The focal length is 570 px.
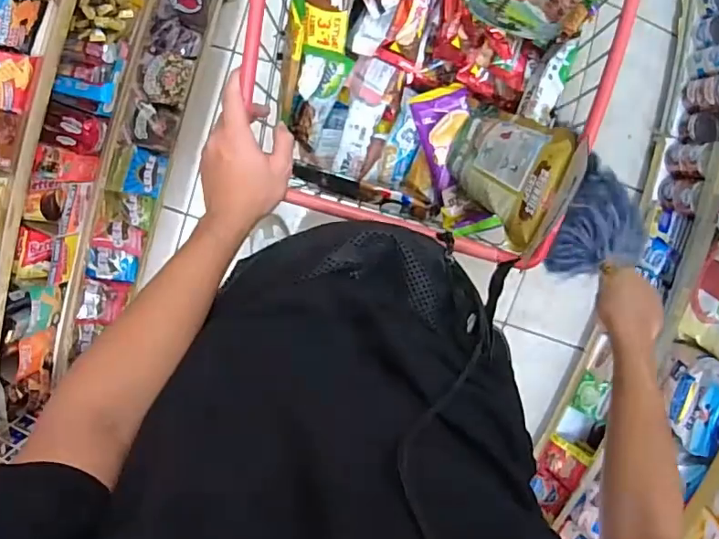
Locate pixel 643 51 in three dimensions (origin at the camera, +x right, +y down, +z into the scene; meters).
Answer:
(0.722, -0.500, 1.187)

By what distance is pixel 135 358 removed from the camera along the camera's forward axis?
1.174 ft

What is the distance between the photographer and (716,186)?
2.836ft

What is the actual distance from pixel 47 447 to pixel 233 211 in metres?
0.262

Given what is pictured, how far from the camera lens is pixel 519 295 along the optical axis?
1.271 meters

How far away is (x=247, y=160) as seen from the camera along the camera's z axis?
0.481m

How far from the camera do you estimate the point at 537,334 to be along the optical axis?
1.269 metres

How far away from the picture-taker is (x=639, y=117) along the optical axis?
118.5 cm

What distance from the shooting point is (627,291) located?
536 millimetres

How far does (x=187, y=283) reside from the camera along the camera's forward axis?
418 mm

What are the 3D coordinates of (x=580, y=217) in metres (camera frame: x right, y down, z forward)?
(0.273, -0.058, 0.653)

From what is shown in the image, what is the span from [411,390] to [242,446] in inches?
4.57

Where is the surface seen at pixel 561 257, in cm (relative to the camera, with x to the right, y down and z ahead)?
(25.6, -1.1, 68.0)

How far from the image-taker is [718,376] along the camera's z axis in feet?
2.542
